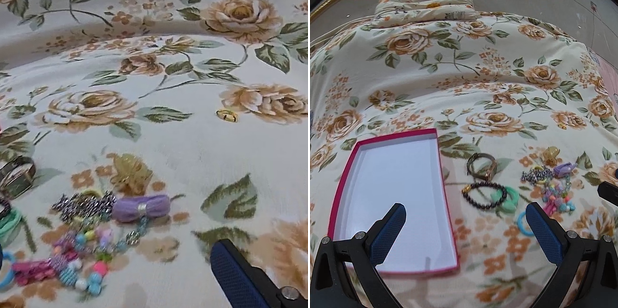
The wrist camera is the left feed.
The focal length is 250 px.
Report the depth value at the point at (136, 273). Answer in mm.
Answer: 180
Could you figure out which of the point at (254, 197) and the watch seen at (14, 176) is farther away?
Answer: watch seen at (14, 176)
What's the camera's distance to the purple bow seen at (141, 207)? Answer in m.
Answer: 0.211
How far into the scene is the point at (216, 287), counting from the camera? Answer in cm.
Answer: 16.5
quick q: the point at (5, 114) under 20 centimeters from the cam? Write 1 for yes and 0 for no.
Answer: 0
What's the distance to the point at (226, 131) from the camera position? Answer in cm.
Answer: 30.9
